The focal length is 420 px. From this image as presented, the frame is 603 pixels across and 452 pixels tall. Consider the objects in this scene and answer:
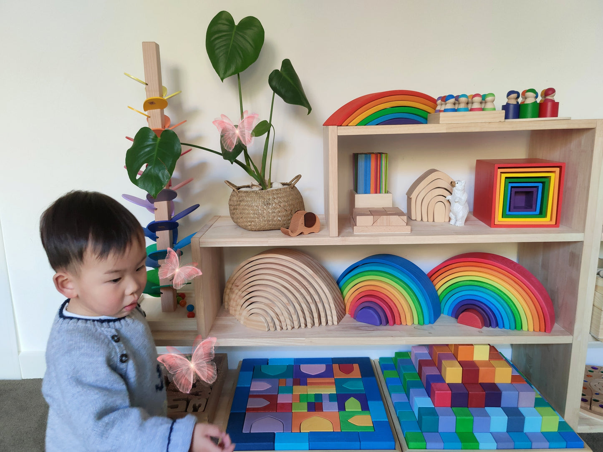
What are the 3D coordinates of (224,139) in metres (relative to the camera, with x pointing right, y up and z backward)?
(-0.21, 0.24, -1.13)

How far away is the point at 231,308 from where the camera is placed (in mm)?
1328

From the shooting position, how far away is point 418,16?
4.38 ft

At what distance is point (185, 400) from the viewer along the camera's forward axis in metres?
1.30

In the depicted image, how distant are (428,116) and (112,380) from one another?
1.01 m

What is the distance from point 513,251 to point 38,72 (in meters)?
1.75

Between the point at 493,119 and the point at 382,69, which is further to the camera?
the point at 382,69

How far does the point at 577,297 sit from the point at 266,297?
89 centimetres

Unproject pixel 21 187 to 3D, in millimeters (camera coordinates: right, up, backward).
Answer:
(-980, 137, -1469)

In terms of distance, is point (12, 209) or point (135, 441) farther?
point (12, 209)

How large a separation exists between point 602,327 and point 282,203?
1.04 m

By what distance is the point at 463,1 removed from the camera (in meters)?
1.32

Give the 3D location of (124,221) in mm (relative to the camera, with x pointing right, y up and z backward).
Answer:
(-361, 10, -856)

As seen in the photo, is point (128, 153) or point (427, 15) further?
point (427, 15)

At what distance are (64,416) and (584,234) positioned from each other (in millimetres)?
1324

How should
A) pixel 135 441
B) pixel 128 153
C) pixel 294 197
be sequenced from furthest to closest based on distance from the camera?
pixel 294 197 > pixel 128 153 > pixel 135 441

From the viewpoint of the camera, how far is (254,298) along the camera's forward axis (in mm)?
1285

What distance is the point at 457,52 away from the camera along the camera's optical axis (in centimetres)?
135

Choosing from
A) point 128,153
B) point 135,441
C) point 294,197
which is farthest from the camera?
point 294,197

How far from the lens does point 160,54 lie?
137 cm

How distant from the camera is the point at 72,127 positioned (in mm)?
1421

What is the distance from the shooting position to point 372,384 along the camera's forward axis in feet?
4.57

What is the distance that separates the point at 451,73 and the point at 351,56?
0.33 meters
